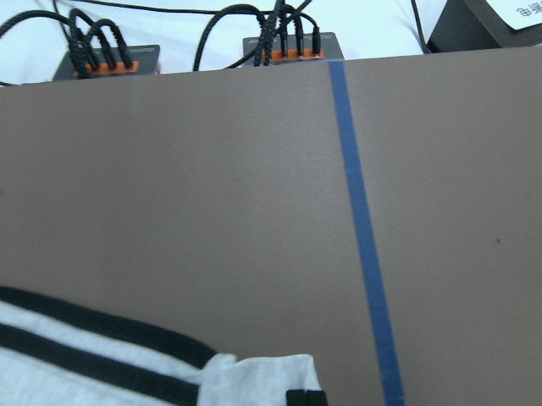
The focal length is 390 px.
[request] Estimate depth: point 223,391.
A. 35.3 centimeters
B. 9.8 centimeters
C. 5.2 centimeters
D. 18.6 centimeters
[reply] D
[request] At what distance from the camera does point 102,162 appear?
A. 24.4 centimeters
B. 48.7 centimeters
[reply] A
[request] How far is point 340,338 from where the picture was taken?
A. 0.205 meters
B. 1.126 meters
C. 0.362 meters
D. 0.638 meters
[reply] A
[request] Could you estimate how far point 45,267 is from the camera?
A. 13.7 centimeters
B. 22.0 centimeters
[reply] B
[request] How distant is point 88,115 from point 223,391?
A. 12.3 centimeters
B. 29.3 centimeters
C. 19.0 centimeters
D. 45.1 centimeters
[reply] C
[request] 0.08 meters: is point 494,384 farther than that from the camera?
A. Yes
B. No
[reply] A
